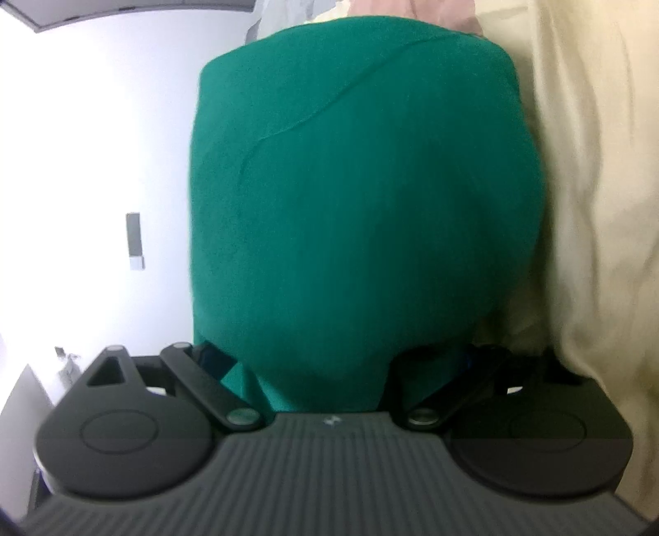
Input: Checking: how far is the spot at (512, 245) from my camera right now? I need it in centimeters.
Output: Approx. 6.8 cm.
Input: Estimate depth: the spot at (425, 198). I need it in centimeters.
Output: Approx. 6.6 cm.
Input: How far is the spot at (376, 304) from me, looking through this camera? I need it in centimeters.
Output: Approx. 7.2 cm.
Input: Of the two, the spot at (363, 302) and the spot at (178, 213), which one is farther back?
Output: The spot at (178, 213).
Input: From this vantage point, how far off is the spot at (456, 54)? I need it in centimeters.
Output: Approx. 6.1 cm.
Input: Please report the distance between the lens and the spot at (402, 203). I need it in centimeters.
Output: Approx. 6.7 cm.
